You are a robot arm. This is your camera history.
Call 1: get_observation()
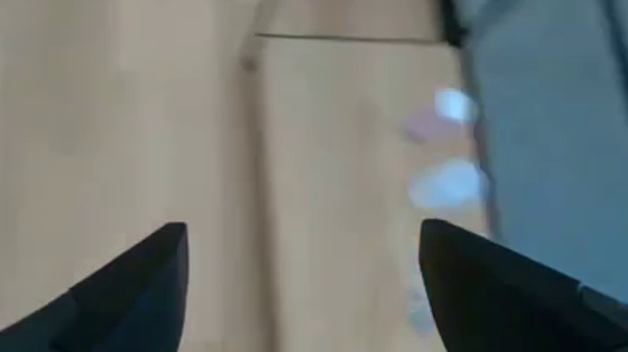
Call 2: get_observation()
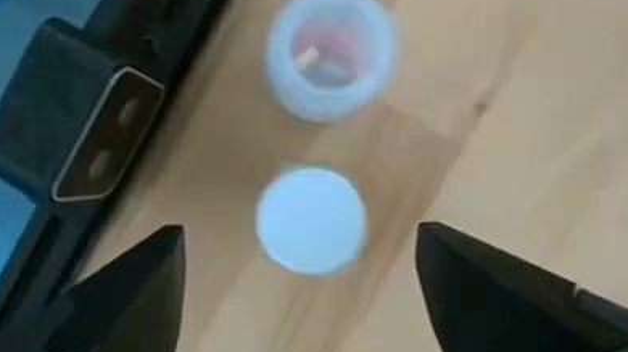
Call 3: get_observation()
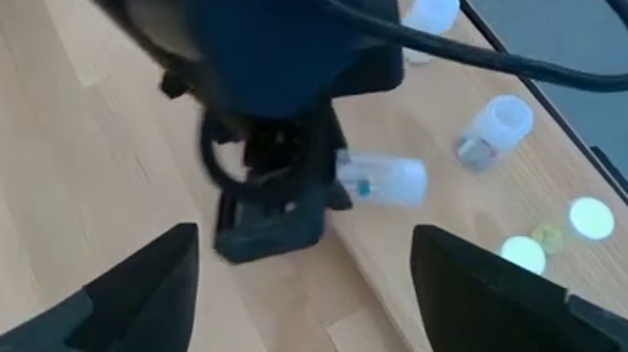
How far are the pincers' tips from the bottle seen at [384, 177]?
9.5 in
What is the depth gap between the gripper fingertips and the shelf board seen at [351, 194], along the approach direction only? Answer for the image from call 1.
12.0 in
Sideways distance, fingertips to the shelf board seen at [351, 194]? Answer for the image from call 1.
3.0 in to the right
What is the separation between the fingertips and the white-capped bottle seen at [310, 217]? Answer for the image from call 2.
0.9 in
